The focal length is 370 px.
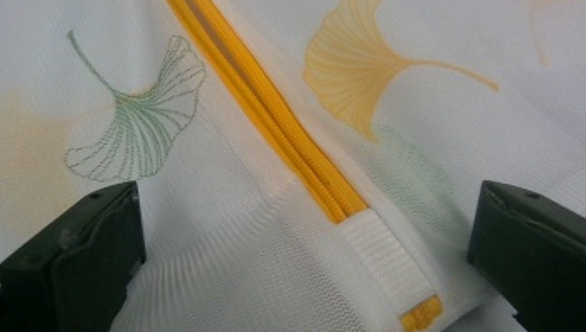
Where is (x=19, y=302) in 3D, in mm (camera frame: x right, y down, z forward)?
(-41, 20, 51)

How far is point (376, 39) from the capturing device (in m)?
0.130

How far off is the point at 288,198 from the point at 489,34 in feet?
0.323

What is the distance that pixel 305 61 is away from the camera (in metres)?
0.126

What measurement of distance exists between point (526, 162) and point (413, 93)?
0.125 feet

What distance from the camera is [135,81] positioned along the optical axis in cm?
12.0

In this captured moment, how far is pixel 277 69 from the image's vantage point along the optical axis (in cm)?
12.3

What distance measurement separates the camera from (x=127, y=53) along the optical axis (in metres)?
0.125

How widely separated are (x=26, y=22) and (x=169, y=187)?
94 millimetres

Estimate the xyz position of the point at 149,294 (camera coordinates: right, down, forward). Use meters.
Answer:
(-0.032, 0.029, 0.079)

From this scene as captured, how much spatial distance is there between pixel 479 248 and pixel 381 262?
0.022 metres

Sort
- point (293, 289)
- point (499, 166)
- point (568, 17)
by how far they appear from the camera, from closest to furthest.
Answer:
point (293, 289)
point (499, 166)
point (568, 17)

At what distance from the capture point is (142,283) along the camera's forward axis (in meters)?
0.081

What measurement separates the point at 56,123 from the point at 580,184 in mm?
152

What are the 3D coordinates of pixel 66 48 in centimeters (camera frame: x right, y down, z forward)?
(-8.0, -4.2, 12.6)

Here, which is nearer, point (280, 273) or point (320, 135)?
point (280, 273)

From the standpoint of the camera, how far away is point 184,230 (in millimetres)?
87

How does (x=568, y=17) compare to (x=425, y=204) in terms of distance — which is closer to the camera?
(x=425, y=204)

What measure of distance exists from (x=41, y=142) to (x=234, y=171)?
0.207ft

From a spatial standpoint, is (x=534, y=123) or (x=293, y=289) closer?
(x=293, y=289)

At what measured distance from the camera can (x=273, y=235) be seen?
0.084 m

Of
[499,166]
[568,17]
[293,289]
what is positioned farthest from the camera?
[568,17]

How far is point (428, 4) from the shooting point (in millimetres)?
138
